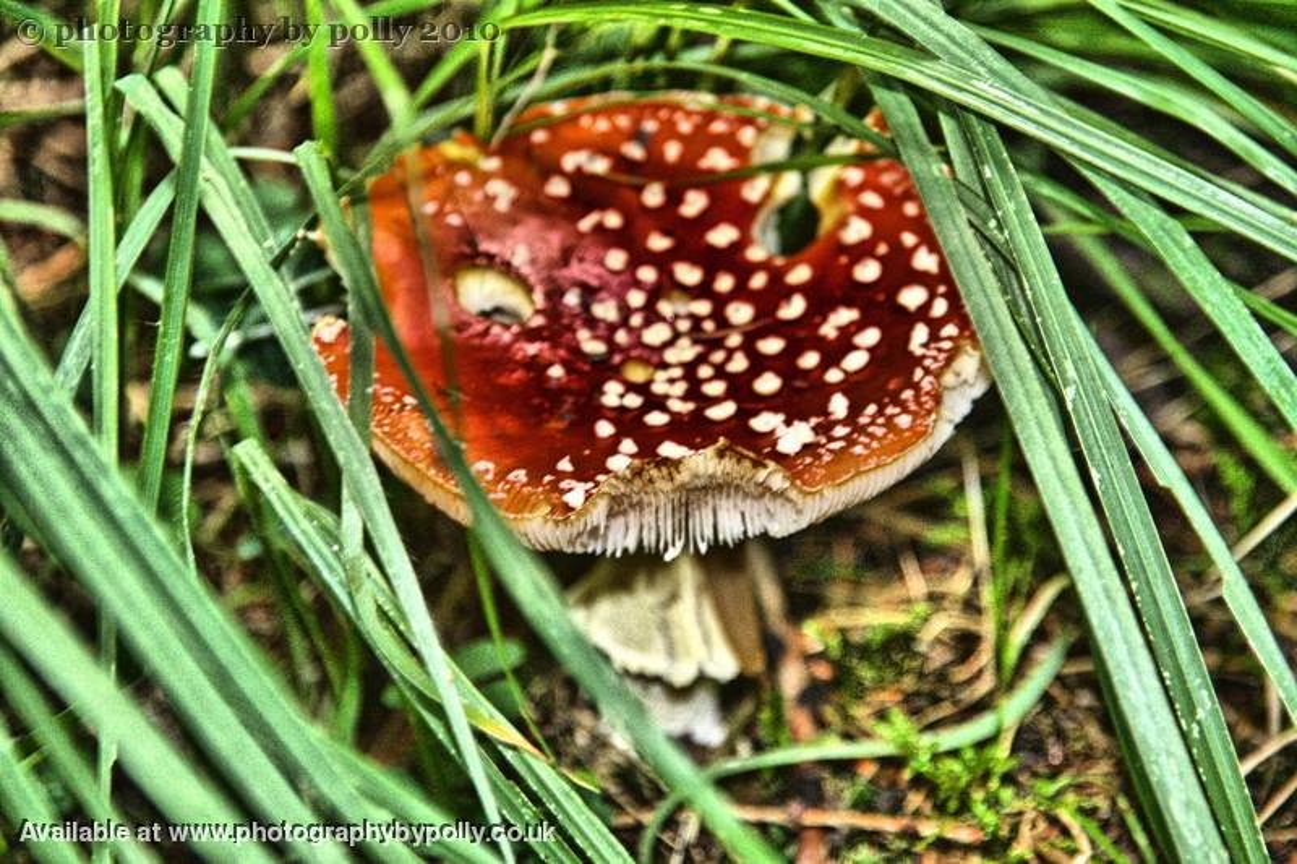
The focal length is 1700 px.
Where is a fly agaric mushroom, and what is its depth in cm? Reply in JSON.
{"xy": [660, 336], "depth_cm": 33.2}
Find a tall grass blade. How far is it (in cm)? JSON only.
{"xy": [1069, 513], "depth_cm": 25.0}
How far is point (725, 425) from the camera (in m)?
0.31
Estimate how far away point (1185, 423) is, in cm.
40.9
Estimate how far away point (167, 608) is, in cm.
22.7
